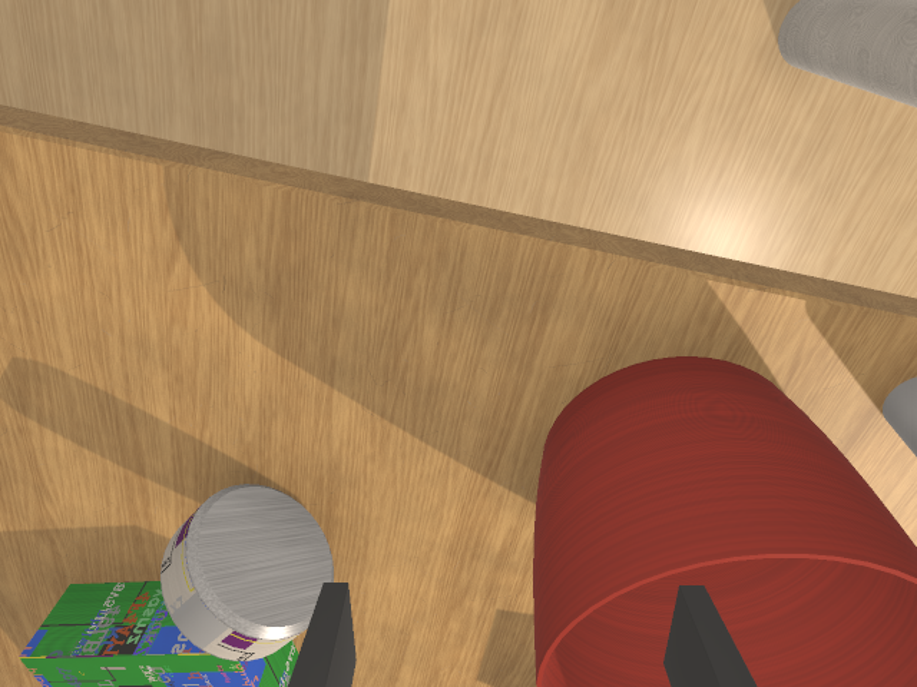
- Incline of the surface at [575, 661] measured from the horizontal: 88 deg
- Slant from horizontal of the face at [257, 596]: 90 deg
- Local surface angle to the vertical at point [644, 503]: 1 deg
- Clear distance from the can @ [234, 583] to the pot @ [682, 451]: 116 mm
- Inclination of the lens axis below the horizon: 58 deg
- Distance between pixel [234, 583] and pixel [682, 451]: 216 mm
